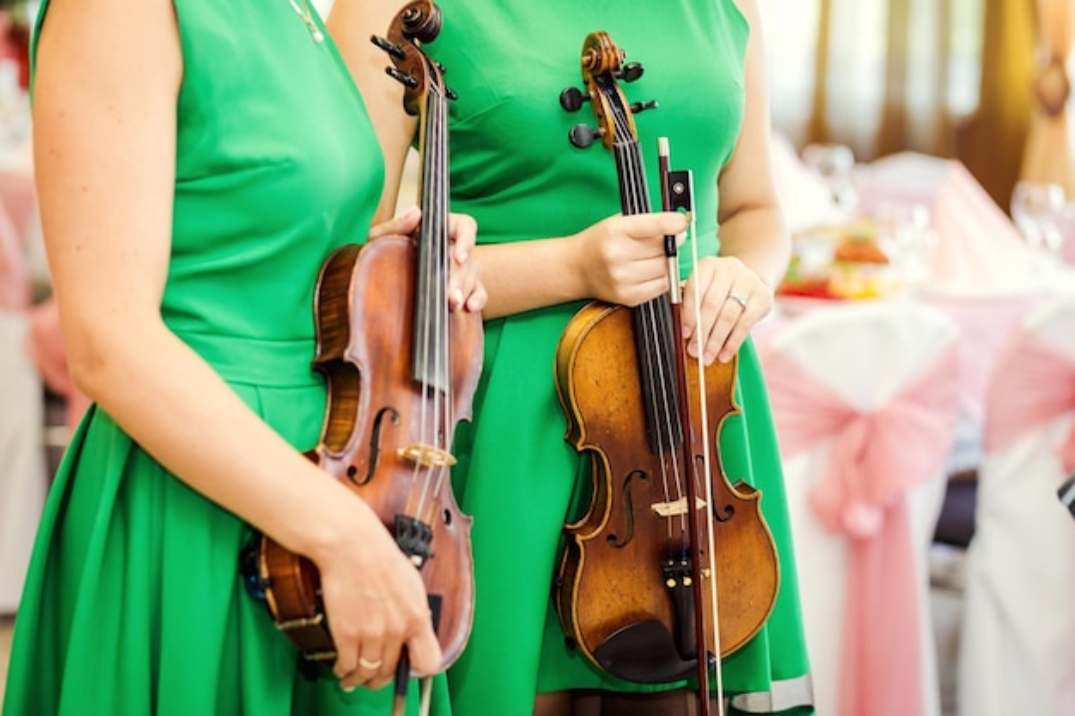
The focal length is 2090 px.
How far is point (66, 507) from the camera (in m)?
1.689
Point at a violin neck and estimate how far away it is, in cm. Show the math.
Pixel: (651, 318)
Opposite edges: (631, 139), (665, 452)
Apparent size = sqrt((665 - 631)^2 + (452 - 139)^2) = 315 px
Physical size: about 27.6 cm
Distance = focal length * physical size / apparent size = 2090 * 27.6 / 315 = 183.1 cm
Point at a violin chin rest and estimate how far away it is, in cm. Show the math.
Pixel: (643, 655)
Opposite edges: (596, 648), (694, 663)
Apparent size = sqrt((694 - 596)^2 + (663 - 648)^2) = 99 px
Physical size: about 8.6 cm
Distance = focal length * physical size / apparent size = 2090 * 8.6 / 99 = 181.6 cm
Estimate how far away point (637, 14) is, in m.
1.939
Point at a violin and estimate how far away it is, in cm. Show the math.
Pixel: (651, 455)
Opposite edges: (605, 33), (703, 713)
Apparent size = sqrt((703 - 605)^2 + (713 - 33)^2) = 687 px
Physical size: about 60.2 cm
Distance = focal length * physical size / apparent size = 2090 * 60.2 / 687 = 183.1 cm
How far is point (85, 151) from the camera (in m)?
1.535
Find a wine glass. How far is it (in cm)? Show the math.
Pixel: (1039, 217)
Opposite edges: (1032, 182), (1048, 263)
Apparent size = sqrt((1048 - 1032)^2 + (263 - 182)^2) = 83 px
Physical size: about 14.6 cm
Distance = focal length * physical size / apparent size = 2090 * 14.6 / 83 = 367.6 cm
